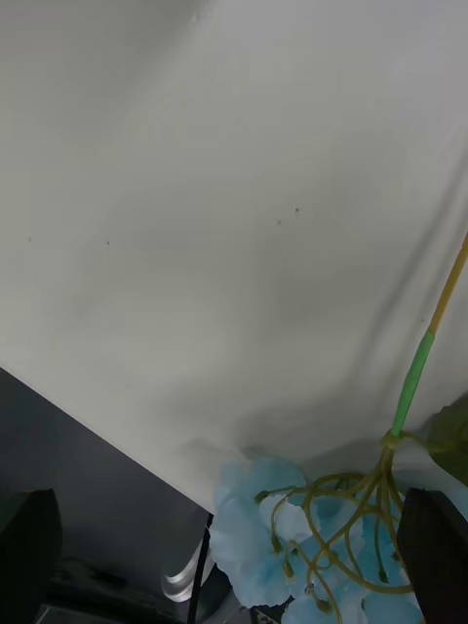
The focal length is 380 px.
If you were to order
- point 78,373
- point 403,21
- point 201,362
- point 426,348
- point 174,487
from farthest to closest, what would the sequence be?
point 174,487, point 78,373, point 201,362, point 426,348, point 403,21

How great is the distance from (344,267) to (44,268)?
12.4cm

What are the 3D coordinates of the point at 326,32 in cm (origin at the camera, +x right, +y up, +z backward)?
(2.5, 7.4, -10.0)

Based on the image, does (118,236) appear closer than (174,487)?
Yes

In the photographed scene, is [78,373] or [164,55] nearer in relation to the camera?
[164,55]

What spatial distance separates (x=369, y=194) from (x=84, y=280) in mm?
116

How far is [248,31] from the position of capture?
103 millimetres

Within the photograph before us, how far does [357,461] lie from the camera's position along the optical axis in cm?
18.9

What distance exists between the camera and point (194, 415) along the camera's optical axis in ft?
0.641

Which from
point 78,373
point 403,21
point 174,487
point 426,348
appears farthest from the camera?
point 174,487

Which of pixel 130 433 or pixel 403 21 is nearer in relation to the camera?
pixel 403 21

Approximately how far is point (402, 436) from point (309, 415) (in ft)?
0.135

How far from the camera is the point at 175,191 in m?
0.132

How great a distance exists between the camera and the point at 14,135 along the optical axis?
0.133m

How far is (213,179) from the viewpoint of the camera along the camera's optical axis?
0.127 meters

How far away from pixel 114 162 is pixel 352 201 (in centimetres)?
8.1

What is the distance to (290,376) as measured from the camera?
16.8cm

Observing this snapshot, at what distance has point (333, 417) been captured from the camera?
0.176 metres

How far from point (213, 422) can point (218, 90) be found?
0.485 ft

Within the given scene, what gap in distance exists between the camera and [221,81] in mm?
111

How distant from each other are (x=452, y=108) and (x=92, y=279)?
0.139 metres

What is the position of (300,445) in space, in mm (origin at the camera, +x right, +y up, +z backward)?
(34, -67, -191)

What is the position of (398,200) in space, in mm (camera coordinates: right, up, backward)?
(52, 35, -119)
